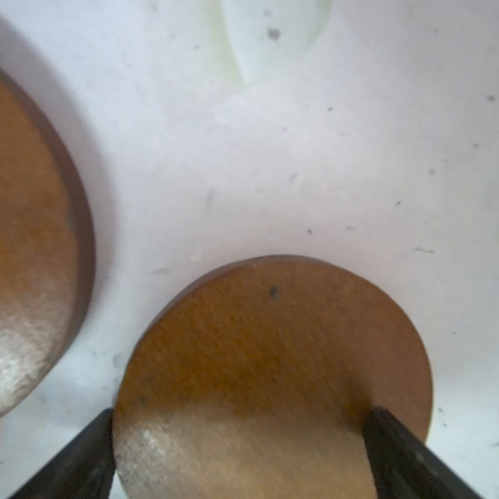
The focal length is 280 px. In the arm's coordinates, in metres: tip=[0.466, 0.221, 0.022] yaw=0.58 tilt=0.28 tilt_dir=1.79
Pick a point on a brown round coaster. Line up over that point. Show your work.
Brown round coaster: at (263, 366)
Spot straight below the gripper: (239, 424)
Offset right in the picture ≈ 0.007 m
Offset up in the picture ≈ 0.023 m
Picture right, in the arm's axes = (cos(yaw), sin(yaw)) = (cos(0.58), sin(0.58)) = (0.836, 0.548)
Picture up, in the arm's axes = (-sin(yaw), cos(yaw)) = (-0.548, 0.836)
Move = offset right * picture right + offset up * picture up = 0.007 * (0.836, 0.548) + 0.023 * (-0.548, 0.836) = (-0.007, 0.023) m
Target = tip + move = (0.466, 0.221) + (-0.007, 0.023) = (0.459, 0.244) m
Distance to move = sqrt((-0.007)^2 + 0.023^2) = 0.024 m
Already lined up (within 0.02 m)? 0.024 >= 0.02, so no
